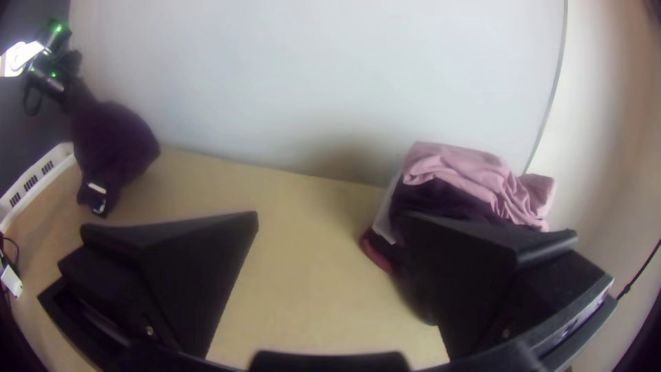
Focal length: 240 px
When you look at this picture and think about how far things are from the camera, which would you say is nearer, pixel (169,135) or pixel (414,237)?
pixel (414,237)
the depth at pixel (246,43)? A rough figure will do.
56 centimetres
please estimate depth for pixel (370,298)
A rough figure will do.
31 centimetres
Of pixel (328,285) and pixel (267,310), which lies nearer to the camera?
pixel (267,310)
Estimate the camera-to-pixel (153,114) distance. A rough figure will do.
71 centimetres
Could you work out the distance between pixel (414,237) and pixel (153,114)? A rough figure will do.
97 centimetres
